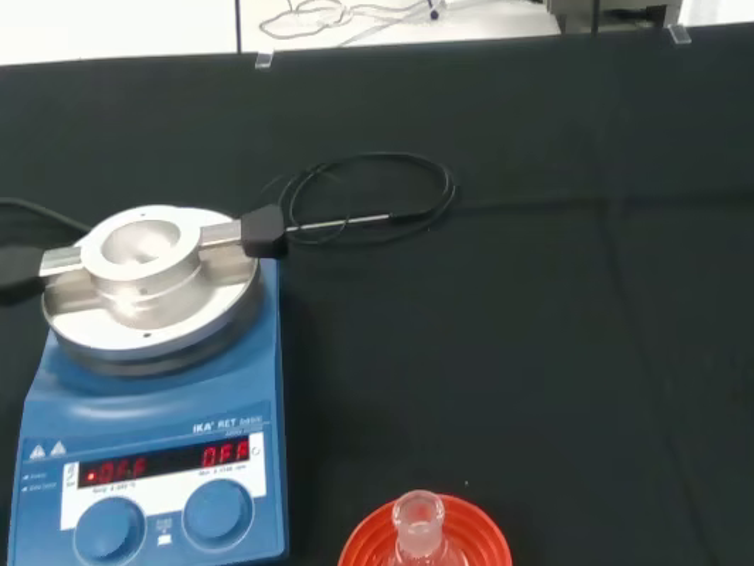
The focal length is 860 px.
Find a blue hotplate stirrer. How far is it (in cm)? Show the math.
Location: (153, 451)
Edge pixels: (30, 389), (280, 386)
Apparent span = sqrt((280 - 30)**2 + (389 - 386)**2) = 250 px
Actual span ~ 15.9 cm
Depth = focal length * actual span / apparent span = 860 * 15.9 / 250 = 54.7 cm
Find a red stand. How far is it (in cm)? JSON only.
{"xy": [372, 548], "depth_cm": 48.4}
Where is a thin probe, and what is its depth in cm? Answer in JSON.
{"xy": [360, 222], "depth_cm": 77.9}
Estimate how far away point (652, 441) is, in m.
0.588
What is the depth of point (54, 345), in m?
0.584
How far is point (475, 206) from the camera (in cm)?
79.3
